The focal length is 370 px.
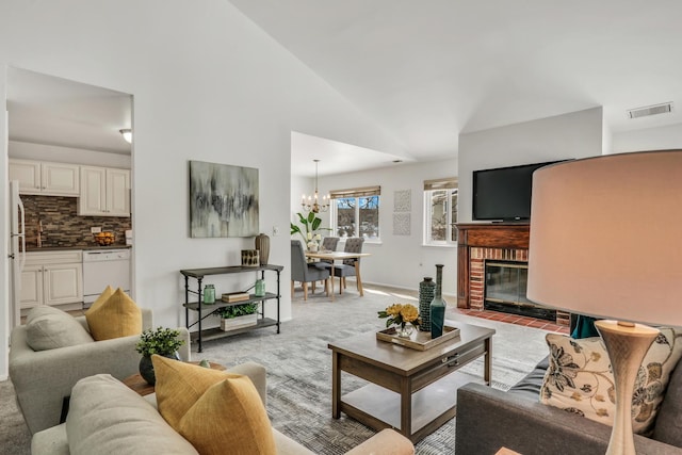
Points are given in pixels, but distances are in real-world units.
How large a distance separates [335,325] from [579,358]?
130 inches

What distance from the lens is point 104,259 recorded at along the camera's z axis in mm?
5312

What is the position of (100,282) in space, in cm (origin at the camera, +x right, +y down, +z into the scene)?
(-342, 79, 527)

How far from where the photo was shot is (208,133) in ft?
12.9

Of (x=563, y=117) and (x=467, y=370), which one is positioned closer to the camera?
(x=467, y=370)

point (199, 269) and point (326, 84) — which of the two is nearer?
point (199, 269)

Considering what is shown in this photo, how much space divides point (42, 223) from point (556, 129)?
23.0ft

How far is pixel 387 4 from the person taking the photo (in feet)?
11.0

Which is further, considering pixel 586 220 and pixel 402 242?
pixel 402 242

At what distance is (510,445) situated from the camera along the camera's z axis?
4.25 feet

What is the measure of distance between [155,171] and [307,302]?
3.02 m

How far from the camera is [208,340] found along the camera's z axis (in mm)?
3693

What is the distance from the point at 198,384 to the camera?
1.00m

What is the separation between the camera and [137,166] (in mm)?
3457

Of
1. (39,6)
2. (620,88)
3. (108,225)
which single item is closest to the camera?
(39,6)

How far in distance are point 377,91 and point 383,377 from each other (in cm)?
376

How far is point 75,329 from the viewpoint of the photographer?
6.69ft

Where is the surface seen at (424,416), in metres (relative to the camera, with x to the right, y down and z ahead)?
(0.50, 1.13, 2.22)

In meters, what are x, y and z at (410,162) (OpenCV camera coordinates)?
(1.28, -1.19, 6.80)

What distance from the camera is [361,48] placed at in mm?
4023

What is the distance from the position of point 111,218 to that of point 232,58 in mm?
3537

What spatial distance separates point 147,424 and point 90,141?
5.38m

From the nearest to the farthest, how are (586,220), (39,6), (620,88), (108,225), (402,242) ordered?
(586,220) → (39,6) → (620,88) → (108,225) → (402,242)
